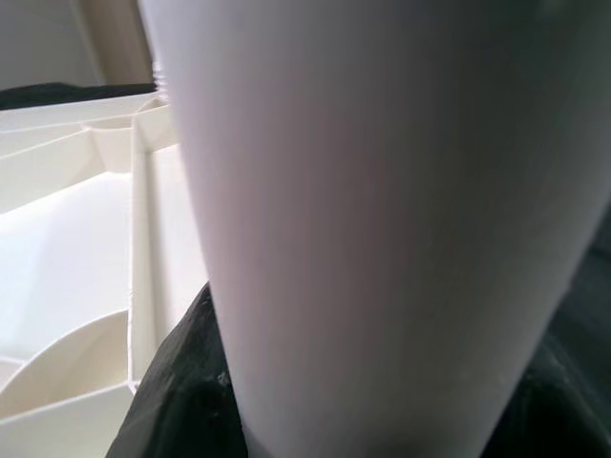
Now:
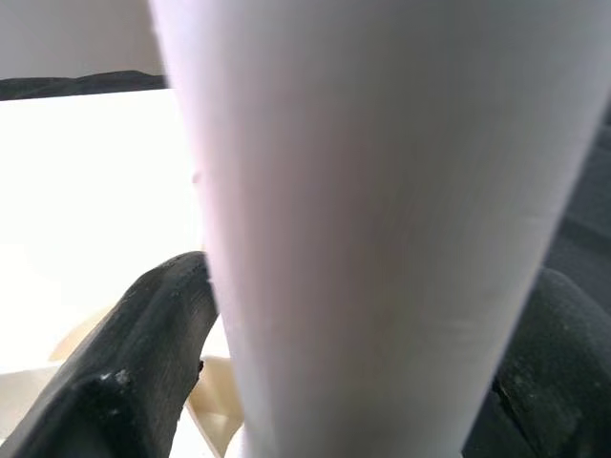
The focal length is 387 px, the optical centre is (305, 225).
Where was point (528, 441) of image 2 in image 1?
on the gripper
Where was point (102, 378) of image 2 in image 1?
on the gripper
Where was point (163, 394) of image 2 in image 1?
on the gripper
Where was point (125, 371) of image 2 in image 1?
on the gripper
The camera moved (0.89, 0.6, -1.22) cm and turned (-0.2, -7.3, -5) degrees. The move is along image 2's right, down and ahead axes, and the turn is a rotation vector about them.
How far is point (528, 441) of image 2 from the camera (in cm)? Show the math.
Match in image 1: it moves with the camera, so can't triangulate
Depth by eye ≈ 6.7 cm
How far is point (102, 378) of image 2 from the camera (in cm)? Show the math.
Match in image 1: it moves with the camera, so can't triangulate
Depth by eye ≈ 5.7 cm
